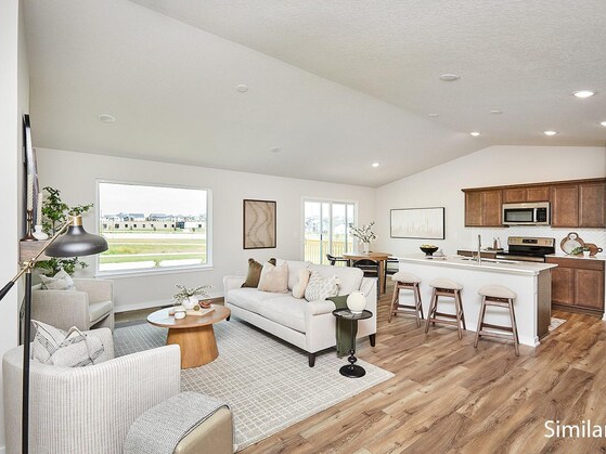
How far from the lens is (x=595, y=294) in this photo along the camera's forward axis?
16.2ft

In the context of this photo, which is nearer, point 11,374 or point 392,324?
point 11,374

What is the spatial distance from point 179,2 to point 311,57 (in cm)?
117

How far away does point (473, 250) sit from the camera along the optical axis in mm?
6719

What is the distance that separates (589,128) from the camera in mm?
4217

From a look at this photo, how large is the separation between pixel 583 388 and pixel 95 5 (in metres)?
4.99

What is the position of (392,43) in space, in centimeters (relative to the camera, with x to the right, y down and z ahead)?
(70, -141, 254)

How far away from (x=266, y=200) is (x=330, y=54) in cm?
449

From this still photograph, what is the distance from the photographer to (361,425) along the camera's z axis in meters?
2.36

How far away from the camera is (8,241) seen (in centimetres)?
206

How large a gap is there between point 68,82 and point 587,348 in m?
6.31

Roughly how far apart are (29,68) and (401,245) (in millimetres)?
7865

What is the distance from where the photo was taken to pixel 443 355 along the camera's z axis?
3546 millimetres

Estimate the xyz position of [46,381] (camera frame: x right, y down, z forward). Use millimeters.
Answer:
(-1219, 738, 1641)

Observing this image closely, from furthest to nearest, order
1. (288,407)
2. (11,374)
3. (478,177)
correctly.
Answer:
(478,177) > (288,407) > (11,374)

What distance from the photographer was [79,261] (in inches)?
202

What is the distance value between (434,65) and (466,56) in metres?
0.31

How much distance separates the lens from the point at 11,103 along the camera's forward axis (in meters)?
2.06

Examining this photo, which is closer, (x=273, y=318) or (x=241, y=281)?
(x=273, y=318)

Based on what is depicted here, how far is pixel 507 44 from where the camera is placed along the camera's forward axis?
2288mm

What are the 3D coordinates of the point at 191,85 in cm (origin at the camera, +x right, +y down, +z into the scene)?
(-121, -155, 370)

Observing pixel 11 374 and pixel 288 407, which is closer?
pixel 11 374

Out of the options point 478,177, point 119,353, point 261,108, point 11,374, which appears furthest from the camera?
point 478,177
